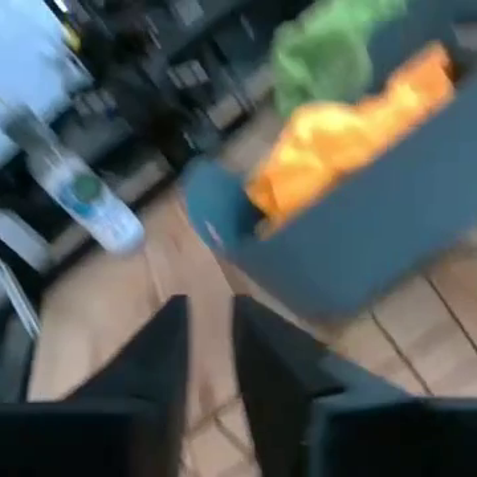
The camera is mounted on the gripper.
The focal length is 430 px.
Along the direction of approach, how far does the orange towel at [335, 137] lie ahead of the tips? Measure in millimetres. A rough figure will do. 245 millimeters
How much higher or lower than the tool line is the orange towel, as seen by the wrist camera? Measure in millimetres. A rough figure will do. up 13 millimeters
Sideways adjustment for the orange towel? Measure in millimetres. A rough figure will do. right 113 millimeters
